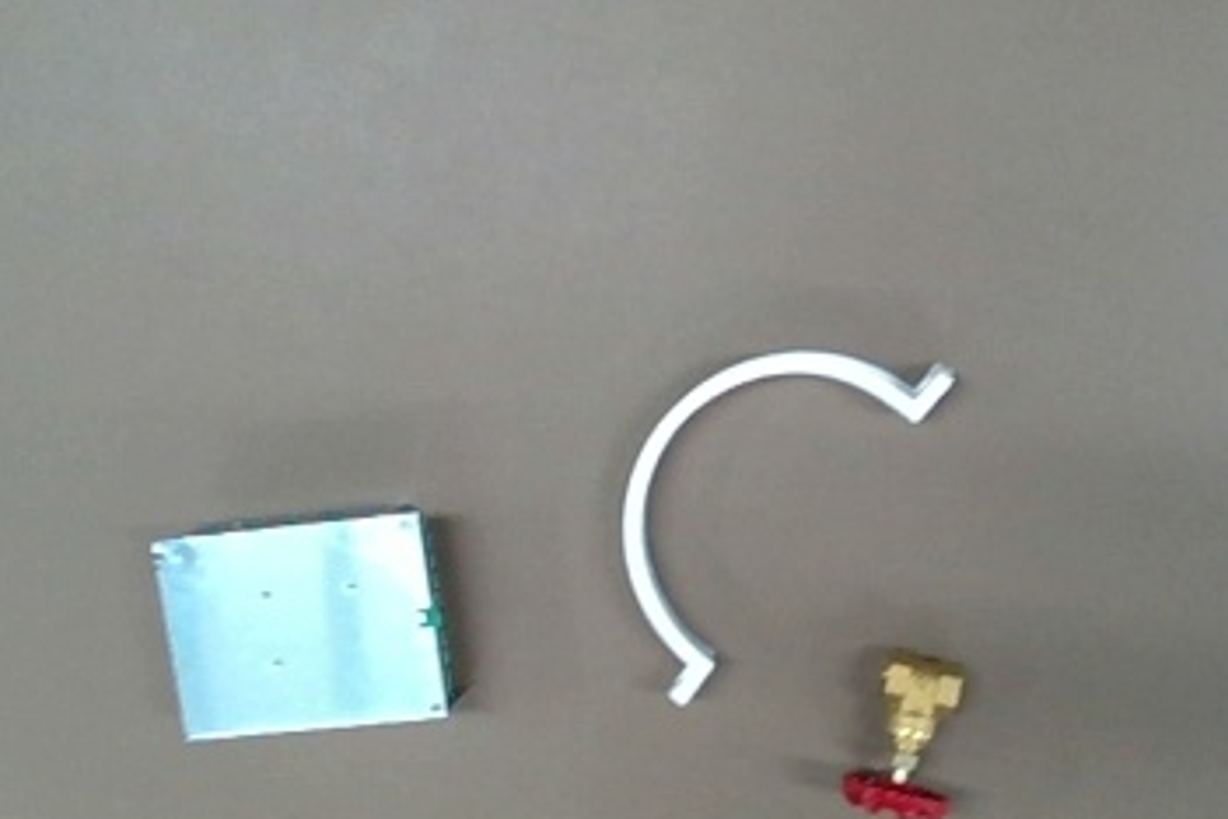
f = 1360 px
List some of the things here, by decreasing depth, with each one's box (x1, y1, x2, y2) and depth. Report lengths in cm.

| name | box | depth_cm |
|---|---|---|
| silver metal box | [154, 511, 455, 738] | 63.3 |
| white curved plastic part | [623, 350, 955, 707] | 61.4 |

